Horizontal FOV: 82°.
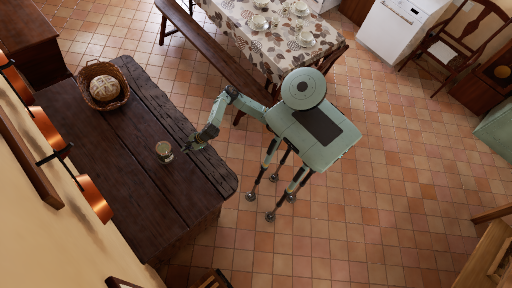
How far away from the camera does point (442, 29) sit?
3510 millimetres

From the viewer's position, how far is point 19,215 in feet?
1.304

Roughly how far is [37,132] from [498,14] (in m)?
4.117

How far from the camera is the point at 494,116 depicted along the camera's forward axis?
3306 millimetres

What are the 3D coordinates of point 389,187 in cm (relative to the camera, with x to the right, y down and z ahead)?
(133.8, 43.6, 297.7)

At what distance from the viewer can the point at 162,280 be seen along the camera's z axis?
7.459 ft

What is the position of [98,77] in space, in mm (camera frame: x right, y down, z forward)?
(-1046, -442, 1972)

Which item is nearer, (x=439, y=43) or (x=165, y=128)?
(x=165, y=128)

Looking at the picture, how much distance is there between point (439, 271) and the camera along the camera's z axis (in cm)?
264.1

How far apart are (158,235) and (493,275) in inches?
103.62

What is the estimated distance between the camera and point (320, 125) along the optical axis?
5.346 feet

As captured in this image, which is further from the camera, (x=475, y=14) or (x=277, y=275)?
(x=475, y=14)

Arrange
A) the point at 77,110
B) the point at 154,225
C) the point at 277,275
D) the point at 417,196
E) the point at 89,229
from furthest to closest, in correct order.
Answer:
the point at 417,196
the point at 277,275
the point at 77,110
the point at 154,225
the point at 89,229

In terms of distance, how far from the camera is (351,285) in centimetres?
246.8

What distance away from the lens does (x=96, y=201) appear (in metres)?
0.803

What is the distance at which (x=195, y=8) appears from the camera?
3.812 metres

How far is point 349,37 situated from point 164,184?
130.54 inches

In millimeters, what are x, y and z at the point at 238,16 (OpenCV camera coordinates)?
(-159, -1156, 2694)

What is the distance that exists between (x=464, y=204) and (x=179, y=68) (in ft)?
10.878

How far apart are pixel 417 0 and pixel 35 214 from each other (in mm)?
3754

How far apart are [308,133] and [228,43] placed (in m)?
2.399

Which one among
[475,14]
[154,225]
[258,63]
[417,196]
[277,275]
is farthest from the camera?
[475,14]
